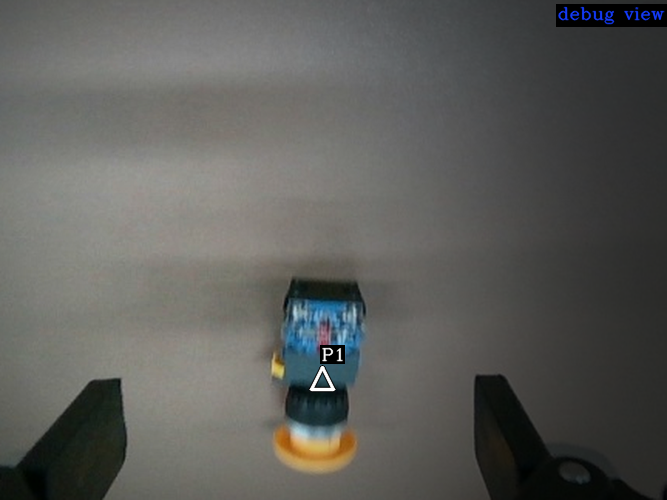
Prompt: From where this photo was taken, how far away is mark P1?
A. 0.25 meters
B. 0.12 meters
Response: A.

